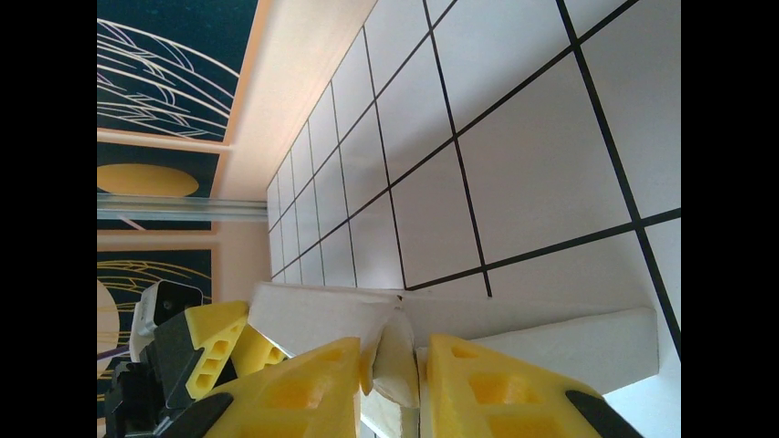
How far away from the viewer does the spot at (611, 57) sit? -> About 17.4 cm.
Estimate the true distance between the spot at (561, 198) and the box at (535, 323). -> About 10.0 cm.
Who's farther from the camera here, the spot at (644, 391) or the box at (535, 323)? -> The spot at (644, 391).
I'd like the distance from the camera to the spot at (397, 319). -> About 9.6 cm.
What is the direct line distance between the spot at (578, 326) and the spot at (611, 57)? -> About 13.2 cm.
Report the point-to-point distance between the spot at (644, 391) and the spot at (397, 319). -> About 13.9 cm.
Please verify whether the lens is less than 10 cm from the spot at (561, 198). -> No.
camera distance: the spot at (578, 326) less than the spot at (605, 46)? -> Yes.
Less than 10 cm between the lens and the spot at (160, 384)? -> No.
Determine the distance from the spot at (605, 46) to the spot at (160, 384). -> About 32.8 cm.
